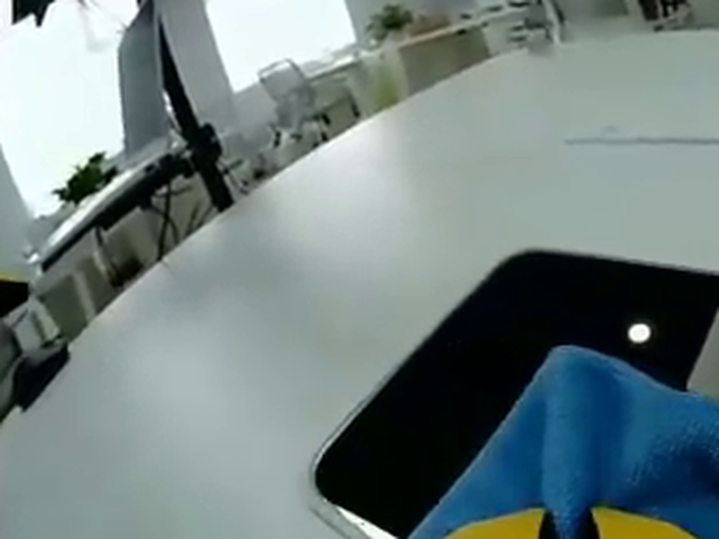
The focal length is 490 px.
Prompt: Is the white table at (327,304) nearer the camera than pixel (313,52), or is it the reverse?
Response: white table at (327,304)

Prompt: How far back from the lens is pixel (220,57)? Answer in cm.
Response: 444.2

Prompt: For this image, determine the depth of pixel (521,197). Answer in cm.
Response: 31.3

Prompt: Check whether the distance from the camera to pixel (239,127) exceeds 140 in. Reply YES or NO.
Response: YES

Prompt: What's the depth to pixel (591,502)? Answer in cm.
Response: 9.9

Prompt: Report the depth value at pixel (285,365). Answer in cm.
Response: 26.7

